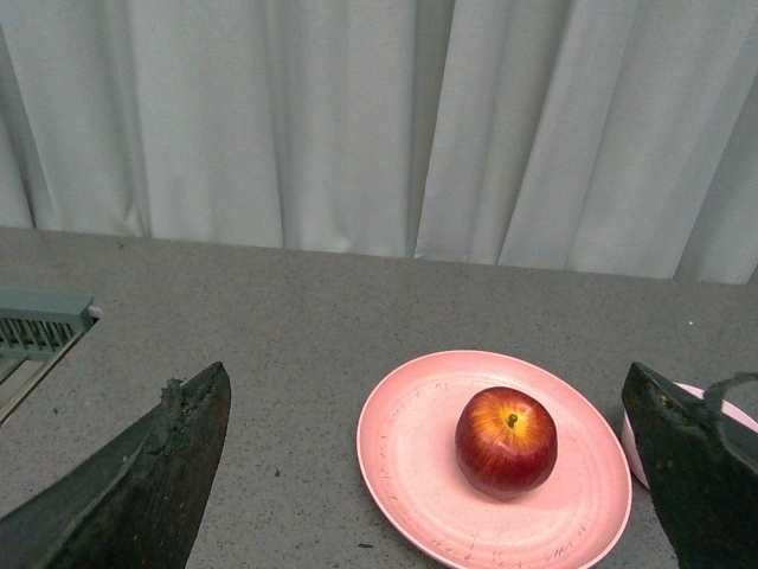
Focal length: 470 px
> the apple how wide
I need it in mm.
76 millimetres
